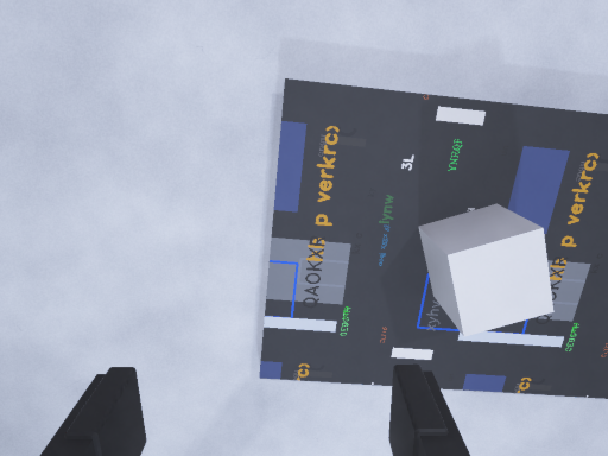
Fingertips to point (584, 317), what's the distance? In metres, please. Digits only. 0.173
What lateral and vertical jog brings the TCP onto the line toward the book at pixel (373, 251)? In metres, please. 0.042 to the right, 0.012 up
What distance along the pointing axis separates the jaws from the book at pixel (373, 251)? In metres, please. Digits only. 0.084
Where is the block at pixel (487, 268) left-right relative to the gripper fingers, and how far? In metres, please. 0.078 to the right
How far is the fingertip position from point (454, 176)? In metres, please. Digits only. 0.123
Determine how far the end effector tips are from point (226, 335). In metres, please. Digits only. 0.102
